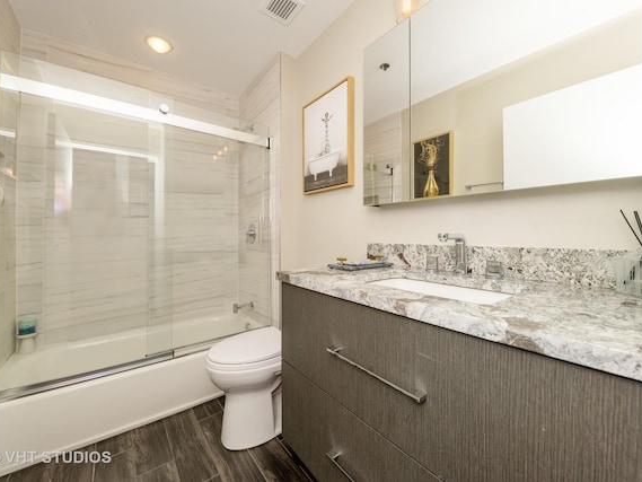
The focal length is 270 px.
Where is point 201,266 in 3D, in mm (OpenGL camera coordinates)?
(-1068, -232, -2360)

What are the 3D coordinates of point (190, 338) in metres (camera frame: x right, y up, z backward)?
(-0.97, -0.71, -1.95)

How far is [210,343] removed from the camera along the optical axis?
183cm

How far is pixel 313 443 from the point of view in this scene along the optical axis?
101 centimetres

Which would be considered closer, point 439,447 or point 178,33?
point 439,447

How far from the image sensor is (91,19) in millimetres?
1656

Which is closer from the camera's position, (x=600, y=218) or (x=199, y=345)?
(x=600, y=218)

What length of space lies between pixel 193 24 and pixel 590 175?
85.8 inches

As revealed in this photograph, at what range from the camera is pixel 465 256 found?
1092 millimetres

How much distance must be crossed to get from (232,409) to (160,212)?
1.44m

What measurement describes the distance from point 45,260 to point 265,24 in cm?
214

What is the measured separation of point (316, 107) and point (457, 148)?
1018 mm

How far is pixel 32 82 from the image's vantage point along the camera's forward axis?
153cm

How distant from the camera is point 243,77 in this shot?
2306 millimetres

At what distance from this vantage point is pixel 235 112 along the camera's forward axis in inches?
105

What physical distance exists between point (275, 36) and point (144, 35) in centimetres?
89

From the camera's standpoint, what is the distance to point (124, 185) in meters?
2.04

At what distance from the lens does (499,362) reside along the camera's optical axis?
0.52m

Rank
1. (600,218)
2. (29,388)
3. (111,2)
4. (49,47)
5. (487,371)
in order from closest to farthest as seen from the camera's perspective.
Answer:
1. (487,371)
2. (600,218)
3. (29,388)
4. (111,2)
5. (49,47)

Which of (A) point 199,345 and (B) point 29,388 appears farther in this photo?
(A) point 199,345

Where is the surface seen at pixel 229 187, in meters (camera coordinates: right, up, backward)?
(-0.86, 0.49, -2.50)

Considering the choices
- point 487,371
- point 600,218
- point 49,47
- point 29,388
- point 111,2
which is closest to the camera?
point 487,371

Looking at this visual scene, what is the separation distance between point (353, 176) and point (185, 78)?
1873 millimetres
